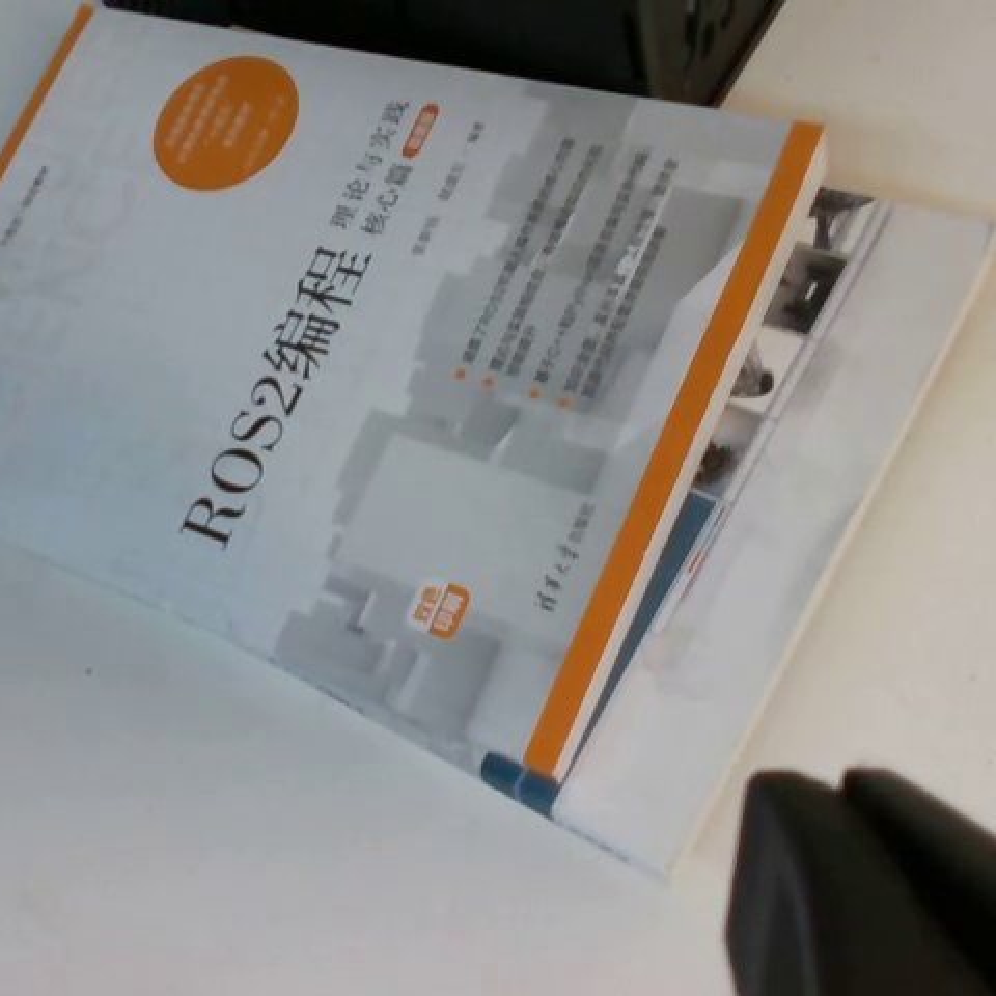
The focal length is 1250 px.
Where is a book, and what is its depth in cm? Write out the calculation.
Pixel: (335, 351)
Edges: (193, 623), (435, 68)
Span in pixels = √((435 - 193)² + (623 - 68)²) = 605 px
Actual span ≈ 18.6 cm
Distance from the camera = focal length · actual span / span in pixels = 1250 · 18.6 / 605 = 38.4 cm
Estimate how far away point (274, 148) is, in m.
0.40
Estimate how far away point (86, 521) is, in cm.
37.7
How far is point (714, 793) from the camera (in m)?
0.30
